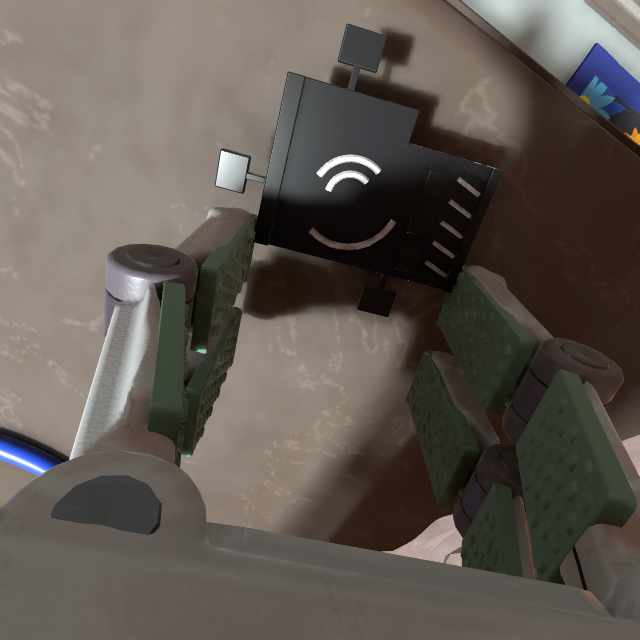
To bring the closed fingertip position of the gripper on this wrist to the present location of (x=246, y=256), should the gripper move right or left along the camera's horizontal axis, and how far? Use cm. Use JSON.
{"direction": "left", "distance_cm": 2.5}

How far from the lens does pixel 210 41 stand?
0.459 ft

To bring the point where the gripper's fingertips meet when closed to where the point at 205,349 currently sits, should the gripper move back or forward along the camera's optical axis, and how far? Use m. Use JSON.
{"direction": "back", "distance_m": 0.032}

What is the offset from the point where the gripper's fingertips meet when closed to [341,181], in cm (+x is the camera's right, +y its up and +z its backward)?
(0.0, 4.3, 0.6)

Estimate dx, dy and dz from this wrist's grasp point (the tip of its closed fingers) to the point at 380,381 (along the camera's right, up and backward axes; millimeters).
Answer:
(19, -20, -60)

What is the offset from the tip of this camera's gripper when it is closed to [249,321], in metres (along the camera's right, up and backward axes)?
(-0.033, 0.005, -0.049)

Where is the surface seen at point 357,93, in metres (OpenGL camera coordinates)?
(0.009, 0.056, -0.113)

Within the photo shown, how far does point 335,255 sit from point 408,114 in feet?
0.135

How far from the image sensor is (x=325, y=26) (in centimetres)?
13.9

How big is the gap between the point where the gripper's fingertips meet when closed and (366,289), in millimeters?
18

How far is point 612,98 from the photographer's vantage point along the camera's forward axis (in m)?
0.532

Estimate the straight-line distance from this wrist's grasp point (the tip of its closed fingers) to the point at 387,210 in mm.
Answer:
38

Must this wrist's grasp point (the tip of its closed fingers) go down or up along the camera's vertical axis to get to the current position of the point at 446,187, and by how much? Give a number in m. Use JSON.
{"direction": "up", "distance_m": 0.041}

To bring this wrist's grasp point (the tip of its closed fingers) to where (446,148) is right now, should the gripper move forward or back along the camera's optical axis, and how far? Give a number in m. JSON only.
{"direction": "forward", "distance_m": 0.024}

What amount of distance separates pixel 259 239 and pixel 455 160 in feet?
0.186

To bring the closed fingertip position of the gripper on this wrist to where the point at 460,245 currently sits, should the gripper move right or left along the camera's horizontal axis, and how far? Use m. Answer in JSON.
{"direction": "right", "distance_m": 0.034}

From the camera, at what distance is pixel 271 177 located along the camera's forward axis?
0.121 m

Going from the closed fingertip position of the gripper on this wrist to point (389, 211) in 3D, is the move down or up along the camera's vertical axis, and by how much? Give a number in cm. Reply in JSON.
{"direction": "up", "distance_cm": 3.5}

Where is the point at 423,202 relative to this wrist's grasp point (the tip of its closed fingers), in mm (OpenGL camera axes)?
(23, 38, 4)

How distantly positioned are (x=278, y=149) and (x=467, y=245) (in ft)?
0.190
